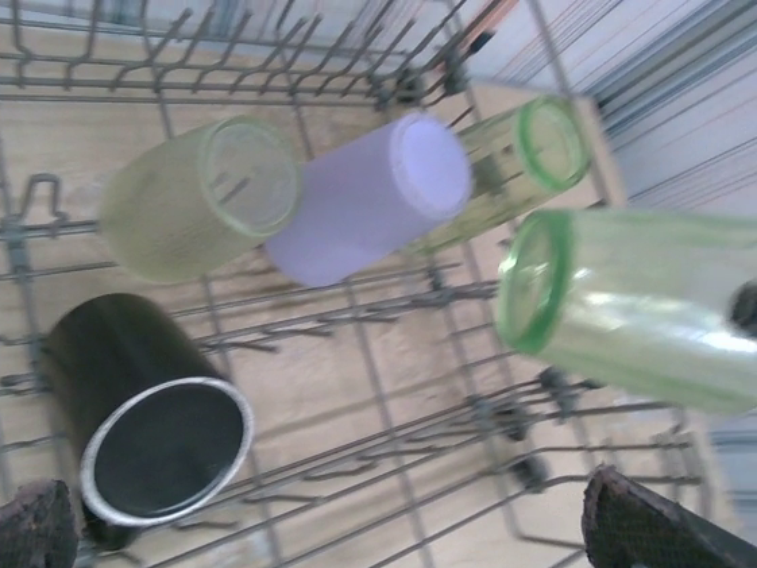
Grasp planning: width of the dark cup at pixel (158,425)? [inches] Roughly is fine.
3 inches
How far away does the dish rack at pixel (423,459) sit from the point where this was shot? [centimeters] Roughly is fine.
43 centimeters
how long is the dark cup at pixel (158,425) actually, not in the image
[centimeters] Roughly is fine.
12 centimeters
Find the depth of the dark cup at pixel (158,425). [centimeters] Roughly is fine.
23 centimeters
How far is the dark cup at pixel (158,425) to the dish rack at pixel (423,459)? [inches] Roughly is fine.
10 inches
